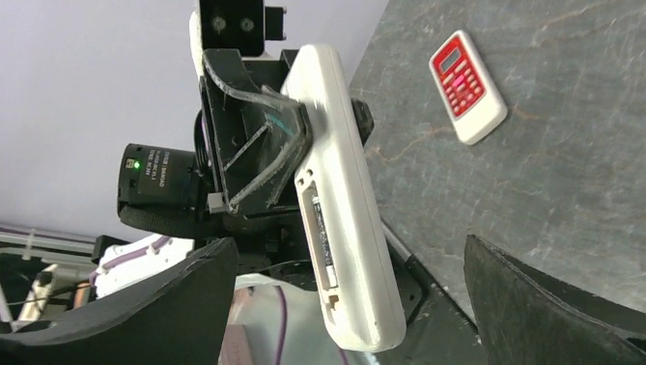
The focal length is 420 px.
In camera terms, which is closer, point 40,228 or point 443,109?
point 443,109

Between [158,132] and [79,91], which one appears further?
[158,132]

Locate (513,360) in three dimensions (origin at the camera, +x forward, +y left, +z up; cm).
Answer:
(9.9, -4.7, -4.4)

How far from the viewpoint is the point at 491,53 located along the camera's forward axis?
0.43 metres

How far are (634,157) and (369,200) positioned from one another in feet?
0.79

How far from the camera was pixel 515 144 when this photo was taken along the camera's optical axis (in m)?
0.37

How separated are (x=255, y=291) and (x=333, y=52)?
65.8 centimetres

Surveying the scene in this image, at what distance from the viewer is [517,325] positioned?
0.10 m

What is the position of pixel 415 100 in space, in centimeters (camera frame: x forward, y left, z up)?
(51.3, -11.5, 10.1)

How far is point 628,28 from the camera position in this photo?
1.018 feet

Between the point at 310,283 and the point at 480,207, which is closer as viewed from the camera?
the point at 480,207

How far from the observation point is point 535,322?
0.283 ft

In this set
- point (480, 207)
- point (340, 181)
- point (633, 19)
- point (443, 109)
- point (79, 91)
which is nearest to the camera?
point (340, 181)

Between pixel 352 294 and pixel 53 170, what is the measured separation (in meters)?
0.62

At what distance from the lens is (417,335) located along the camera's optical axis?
412mm

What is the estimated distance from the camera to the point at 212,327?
12.3 centimetres

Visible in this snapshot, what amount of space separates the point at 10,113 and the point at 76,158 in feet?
0.31

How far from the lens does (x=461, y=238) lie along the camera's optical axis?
0.40 m

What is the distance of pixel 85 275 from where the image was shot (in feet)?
2.30

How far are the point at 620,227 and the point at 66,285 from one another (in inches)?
29.84

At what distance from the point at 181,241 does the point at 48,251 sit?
39.7 centimetres

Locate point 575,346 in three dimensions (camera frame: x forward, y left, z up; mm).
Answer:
(70, -45, -29)

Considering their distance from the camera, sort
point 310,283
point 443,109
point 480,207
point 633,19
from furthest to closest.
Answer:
point 443,109
point 310,283
point 480,207
point 633,19
